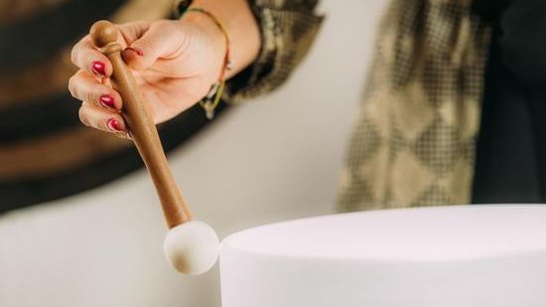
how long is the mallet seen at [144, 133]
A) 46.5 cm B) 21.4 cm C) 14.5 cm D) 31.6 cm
B
